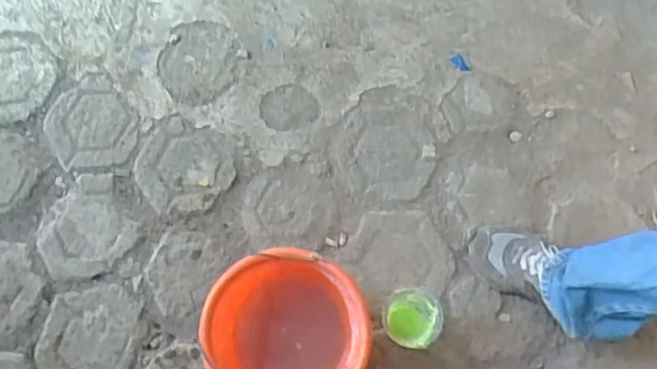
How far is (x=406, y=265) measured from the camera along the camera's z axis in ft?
3.434

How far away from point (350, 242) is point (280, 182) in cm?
16.8

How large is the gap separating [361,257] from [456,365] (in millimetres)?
242

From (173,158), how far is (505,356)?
2.206ft

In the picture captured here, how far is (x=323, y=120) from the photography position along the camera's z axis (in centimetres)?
111.5

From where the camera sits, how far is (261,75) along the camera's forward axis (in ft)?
3.692

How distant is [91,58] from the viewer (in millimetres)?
1125

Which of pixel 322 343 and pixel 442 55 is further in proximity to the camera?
pixel 442 55

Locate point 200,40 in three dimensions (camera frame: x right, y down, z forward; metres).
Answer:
(-0.241, -0.271, 1.135)

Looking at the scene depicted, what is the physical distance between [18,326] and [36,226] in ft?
0.559

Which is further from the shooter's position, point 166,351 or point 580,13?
point 580,13

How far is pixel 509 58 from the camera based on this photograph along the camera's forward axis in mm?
1156

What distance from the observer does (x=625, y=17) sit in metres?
1.149

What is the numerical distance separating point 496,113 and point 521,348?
425mm

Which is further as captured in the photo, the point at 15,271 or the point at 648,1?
the point at 648,1

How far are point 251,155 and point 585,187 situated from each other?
0.604m

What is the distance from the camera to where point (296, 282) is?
93.6 centimetres

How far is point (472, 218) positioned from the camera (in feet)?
3.479

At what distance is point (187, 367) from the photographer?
0.994m

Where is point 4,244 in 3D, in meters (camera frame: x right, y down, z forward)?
(-0.562, 0.104, 1.043)

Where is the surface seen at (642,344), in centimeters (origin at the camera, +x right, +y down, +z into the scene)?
(53.5, 27.2, 102.5)
